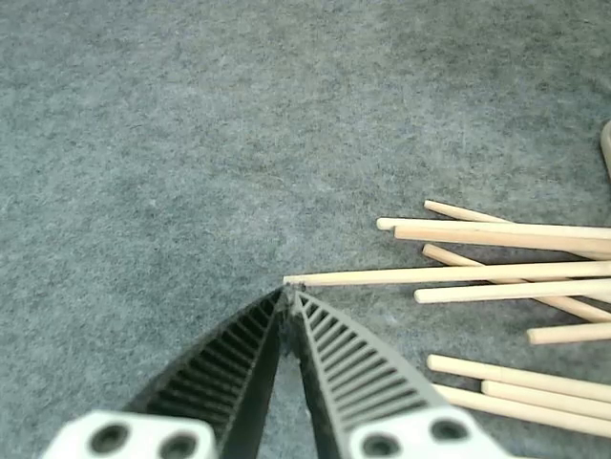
How far off is the point at x=151, y=218 from whoever took this picture (metres)? Number only.
0.217

i need the depth for the point at x=39, y=370
Report lengths in metres. Number only.
0.187

What distance is the point at x=53, y=210 from the camera at (metres)? Number only.
0.229

I want the one farther from the camera, the point at x=89, y=163 or the point at x=445, y=350.
point at x=89, y=163

What depth would a depth sensor at the camera report for the point at x=11, y=23 (metres)? Number only.
0.323

